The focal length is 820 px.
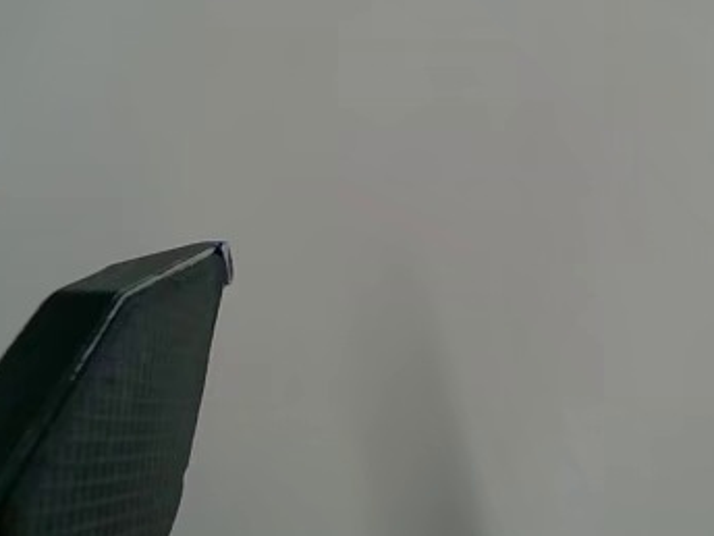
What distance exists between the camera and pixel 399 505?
0.155m

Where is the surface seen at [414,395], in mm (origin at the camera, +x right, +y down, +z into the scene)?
(12, 27, 173)

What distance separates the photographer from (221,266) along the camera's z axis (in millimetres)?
104

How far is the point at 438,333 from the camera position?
0.608 feet

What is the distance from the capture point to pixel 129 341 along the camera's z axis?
7.6 cm

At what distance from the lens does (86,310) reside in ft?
0.242

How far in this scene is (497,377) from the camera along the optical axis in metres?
0.178

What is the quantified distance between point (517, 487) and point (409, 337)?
0.136 feet

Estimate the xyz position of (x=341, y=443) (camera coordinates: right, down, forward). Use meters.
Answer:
(-0.003, 0.034, 0.163)

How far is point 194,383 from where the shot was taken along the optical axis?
9.4 cm

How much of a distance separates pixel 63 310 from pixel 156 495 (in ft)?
0.066

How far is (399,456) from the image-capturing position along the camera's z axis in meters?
0.162

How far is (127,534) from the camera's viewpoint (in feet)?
0.244

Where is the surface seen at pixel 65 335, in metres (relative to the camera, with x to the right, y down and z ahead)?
(-0.024, 0.005, 0.071)

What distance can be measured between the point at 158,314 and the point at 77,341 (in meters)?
0.013
